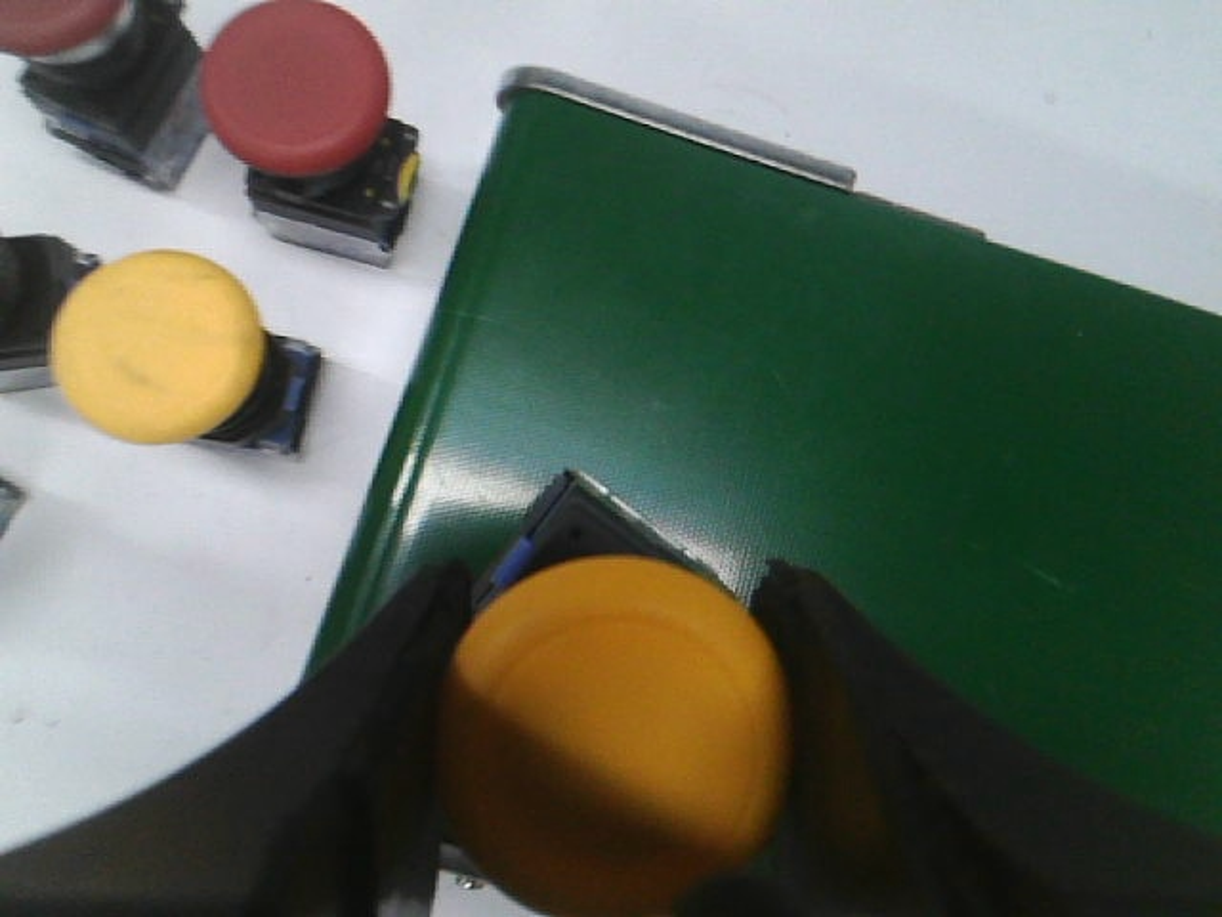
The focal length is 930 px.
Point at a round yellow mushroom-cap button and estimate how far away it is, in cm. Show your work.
Position in the image: (159, 342)
Edge pixels: (86, 418), (230, 274)
Size in pixels = sqrt((230 - 86)^2 + (418 - 274)^2) = 204 px
Physical size ≈ 3.8 cm
Depth = focal length * physical size / size in pixels = 930 * 3.8 / 204 = 17.3 cm
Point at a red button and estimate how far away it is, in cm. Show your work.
Position in the image: (294, 67)
Edge pixels: (203, 88), (388, 88)
Size in pixels = 388 - 203 = 185 px
Physical size ≈ 3.6 cm
Depth = focal length * physical size / size in pixels = 930 * 3.6 / 185 = 18.1 cm
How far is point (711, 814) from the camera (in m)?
0.099
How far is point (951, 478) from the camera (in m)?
0.200
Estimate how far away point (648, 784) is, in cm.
10.0
